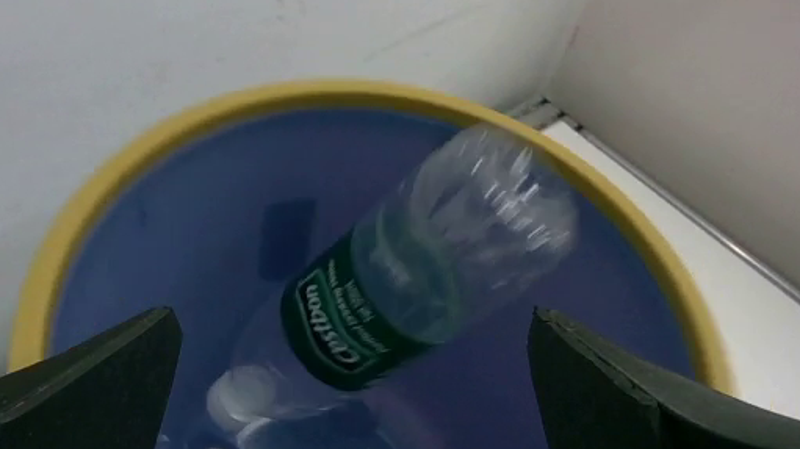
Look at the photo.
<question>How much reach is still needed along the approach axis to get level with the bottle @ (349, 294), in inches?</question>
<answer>2.2in</answer>
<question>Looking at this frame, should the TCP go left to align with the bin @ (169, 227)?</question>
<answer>Yes</answer>
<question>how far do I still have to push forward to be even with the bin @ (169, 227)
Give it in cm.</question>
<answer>10.3cm</answer>
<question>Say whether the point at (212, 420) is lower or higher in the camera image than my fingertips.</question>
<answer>Lower</answer>
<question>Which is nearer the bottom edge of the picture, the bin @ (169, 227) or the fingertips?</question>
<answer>The fingertips</answer>
